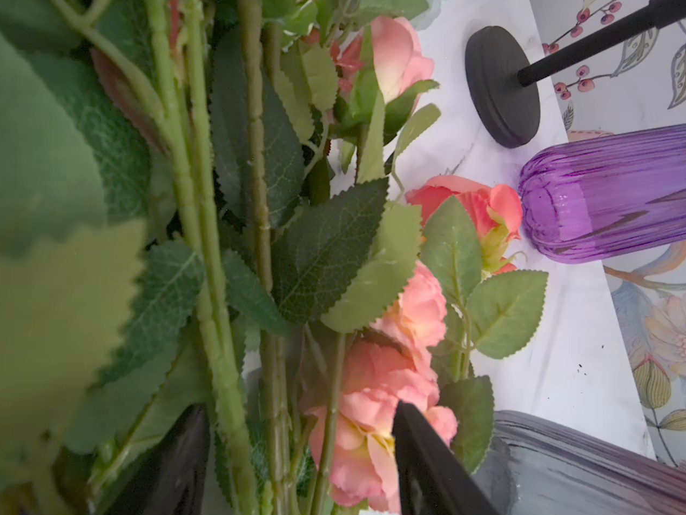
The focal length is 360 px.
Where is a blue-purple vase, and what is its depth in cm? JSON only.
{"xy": [659, 196], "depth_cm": 27.2}
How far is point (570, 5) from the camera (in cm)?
48.5
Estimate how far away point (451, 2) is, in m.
0.33
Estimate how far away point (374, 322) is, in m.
0.14
